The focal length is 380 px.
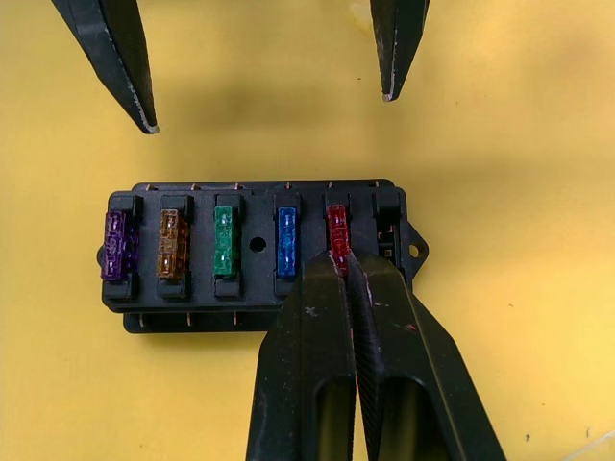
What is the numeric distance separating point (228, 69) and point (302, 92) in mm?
31

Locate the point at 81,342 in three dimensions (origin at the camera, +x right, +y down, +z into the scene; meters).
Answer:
(-0.078, 0.039, 0.126)

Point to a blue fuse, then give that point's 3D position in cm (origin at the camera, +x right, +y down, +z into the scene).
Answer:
[286, 243], at (-0.6, 0.4, 10.7)

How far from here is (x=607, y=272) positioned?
0.14 m

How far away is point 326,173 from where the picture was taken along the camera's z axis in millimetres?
139

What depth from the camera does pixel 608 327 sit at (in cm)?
13.3

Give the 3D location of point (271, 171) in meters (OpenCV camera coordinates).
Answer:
(-0.014, -0.021, 0.139)

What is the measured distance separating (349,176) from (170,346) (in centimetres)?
8.7

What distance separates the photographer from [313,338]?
62 millimetres

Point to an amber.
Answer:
(172,245)

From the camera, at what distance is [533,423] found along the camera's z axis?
12.7 centimetres

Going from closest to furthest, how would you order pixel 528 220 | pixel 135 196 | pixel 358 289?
pixel 358 289
pixel 135 196
pixel 528 220

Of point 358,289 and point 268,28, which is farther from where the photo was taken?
point 268,28

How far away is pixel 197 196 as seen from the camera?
0.11m

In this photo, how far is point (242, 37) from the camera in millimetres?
152

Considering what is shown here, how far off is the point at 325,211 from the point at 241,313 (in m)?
0.04

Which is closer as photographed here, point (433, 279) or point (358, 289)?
point (358, 289)

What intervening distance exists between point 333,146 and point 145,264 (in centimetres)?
7.9

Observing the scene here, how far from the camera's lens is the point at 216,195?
0.11 metres

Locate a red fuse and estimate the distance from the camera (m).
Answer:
(337, 229), 0.109 m
